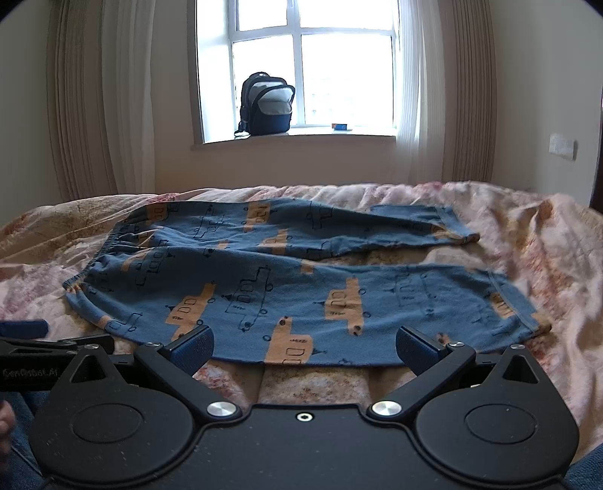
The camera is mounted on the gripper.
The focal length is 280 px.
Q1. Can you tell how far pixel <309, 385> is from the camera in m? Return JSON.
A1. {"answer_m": 0.22}

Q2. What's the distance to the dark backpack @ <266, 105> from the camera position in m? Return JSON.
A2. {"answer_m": 1.58}

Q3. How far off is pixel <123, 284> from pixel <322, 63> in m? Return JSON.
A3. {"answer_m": 2.33}

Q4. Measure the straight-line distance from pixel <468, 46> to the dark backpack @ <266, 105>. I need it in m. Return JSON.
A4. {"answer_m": 1.30}

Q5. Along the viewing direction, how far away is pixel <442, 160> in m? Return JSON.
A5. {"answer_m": 1.43}

